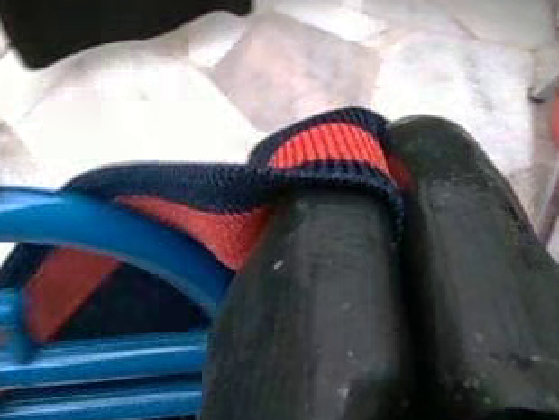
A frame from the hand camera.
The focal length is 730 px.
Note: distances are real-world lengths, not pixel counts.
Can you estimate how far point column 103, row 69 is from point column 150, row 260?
113.2 centimetres
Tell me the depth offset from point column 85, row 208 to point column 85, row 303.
4.7 centimetres
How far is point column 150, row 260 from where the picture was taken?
9.1 centimetres
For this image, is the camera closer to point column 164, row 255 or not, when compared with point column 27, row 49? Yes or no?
yes
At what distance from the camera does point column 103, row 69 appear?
116.7 centimetres
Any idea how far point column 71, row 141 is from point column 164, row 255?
104.2 centimetres
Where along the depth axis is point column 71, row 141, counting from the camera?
108.3 centimetres
